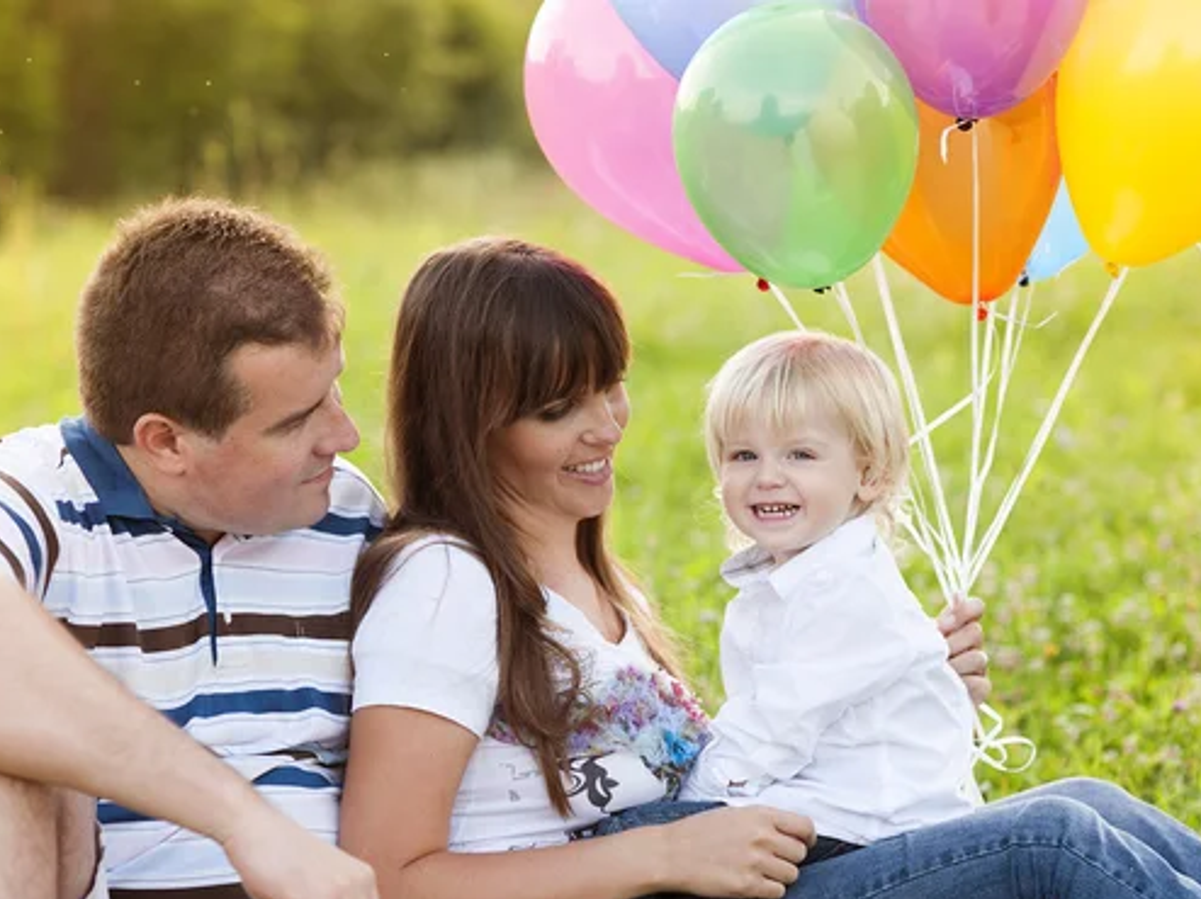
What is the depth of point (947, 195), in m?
3.121
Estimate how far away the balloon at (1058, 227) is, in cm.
349.6
